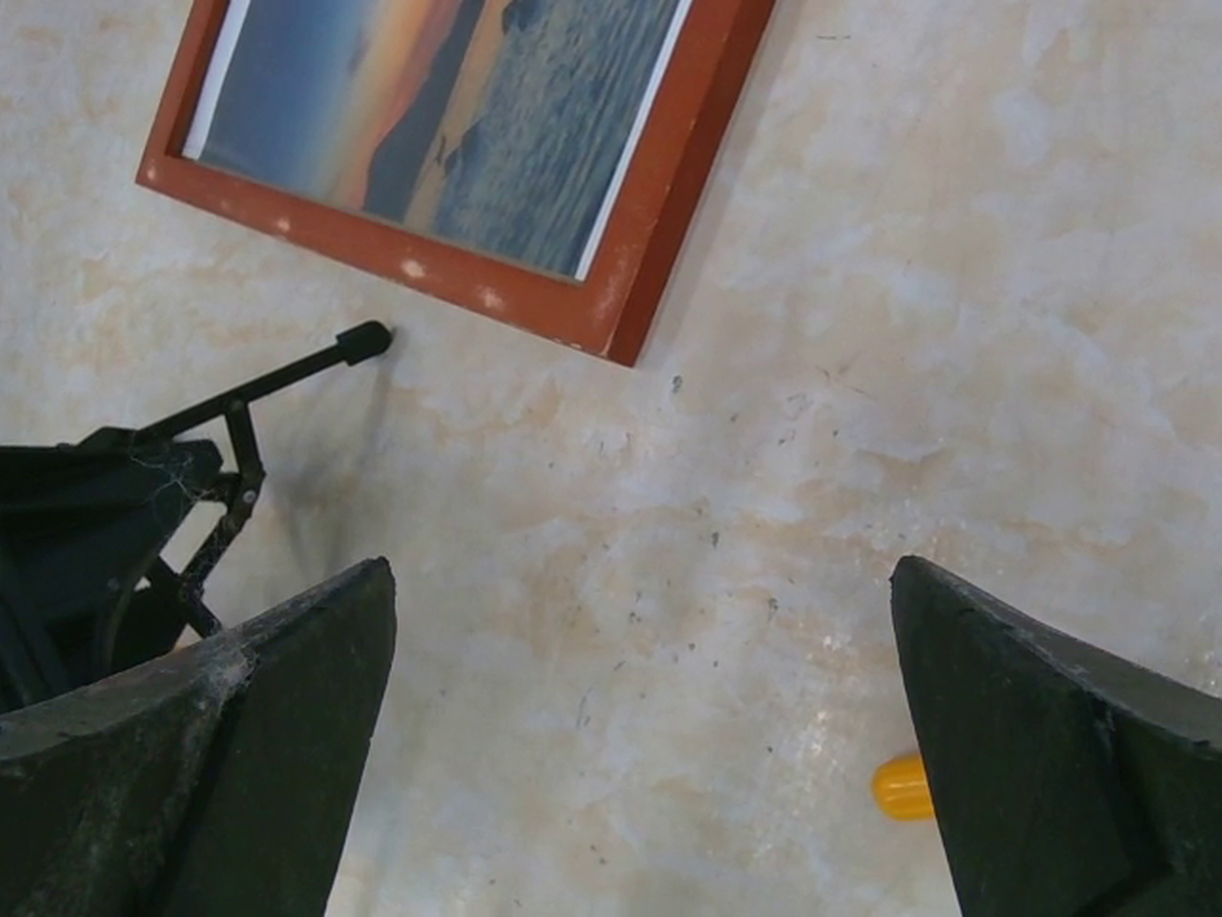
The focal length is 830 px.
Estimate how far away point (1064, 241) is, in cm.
23.8
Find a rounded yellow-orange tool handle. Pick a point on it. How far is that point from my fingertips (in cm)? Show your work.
Where the fingertips would meet: pixel (643, 578), depth ~ 14.9 cm
Rounded yellow-orange tool handle: pixel (904, 793), depth ~ 23.0 cm
Forward = object depth - fingertip depth = 23.0 - 14.9 = 8.1 cm
Right of the fingertips ~ 7.1 cm
Down from the fingertips ~ 7.2 cm
Total distance = sqrt(forward**2 + right**2 + down**2) = sqrt(8.1**2 + 7.1**2 + 7.2**2) = 13.0 cm
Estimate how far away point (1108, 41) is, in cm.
23.8
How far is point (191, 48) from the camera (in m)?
0.434
